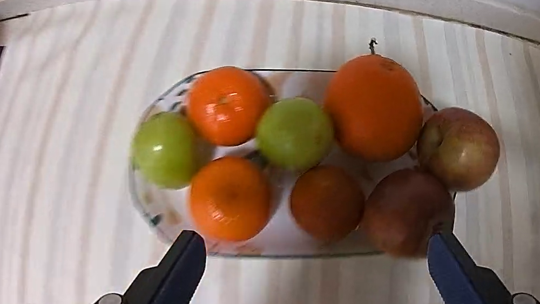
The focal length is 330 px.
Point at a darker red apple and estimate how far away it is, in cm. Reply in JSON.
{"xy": [407, 216], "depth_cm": 20.6}
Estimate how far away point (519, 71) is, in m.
0.360
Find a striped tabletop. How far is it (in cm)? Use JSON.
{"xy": [42, 154], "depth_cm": 26.5}
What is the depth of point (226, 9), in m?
0.343
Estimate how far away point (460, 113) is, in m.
0.227
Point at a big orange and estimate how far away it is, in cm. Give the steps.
Position in the image: (373, 106)
Edge pixels: (354, 57), (395, 159)
Span in the image = √((395 - 354)² + (159 - 57)²) = 110 px
Actual span ≈ 8.4 cm
Depth = focal length · actual span / span in the image = 330 · 8.4 / 110 = 25.2 cm
